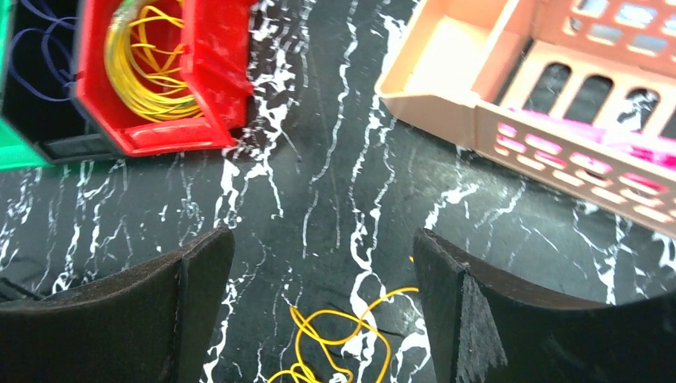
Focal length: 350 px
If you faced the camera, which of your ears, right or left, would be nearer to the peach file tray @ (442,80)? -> left
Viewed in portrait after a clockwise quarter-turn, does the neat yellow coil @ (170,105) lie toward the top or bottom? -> top
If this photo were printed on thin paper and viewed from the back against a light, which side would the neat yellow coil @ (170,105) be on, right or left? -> right
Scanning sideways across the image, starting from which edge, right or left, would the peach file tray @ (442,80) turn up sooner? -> right
